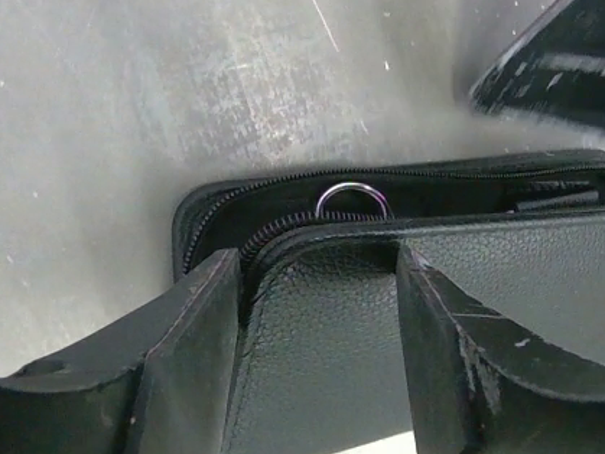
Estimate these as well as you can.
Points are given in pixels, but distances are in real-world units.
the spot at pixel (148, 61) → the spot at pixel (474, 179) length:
5.2 inches
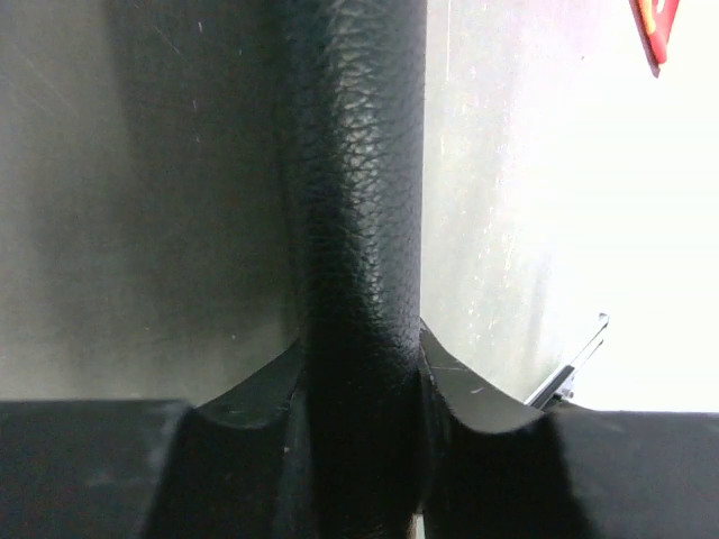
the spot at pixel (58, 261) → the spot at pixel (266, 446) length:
2.8 inches
